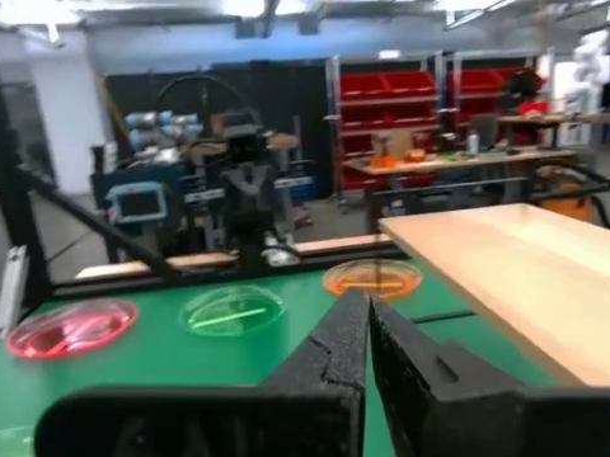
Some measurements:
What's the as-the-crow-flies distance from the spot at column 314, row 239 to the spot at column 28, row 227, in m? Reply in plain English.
About 2.77 m apart.
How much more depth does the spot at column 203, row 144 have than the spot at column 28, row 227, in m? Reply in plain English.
About 1.95 m further away.
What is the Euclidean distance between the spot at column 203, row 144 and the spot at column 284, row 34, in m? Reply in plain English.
roughly 2.68 m
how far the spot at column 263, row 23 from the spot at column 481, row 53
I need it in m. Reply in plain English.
Around 2.38 m.
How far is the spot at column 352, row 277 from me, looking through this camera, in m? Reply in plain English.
The camera is 0.67 m from the spot at column 352, row 277.
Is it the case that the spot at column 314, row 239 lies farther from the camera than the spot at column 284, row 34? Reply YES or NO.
NO
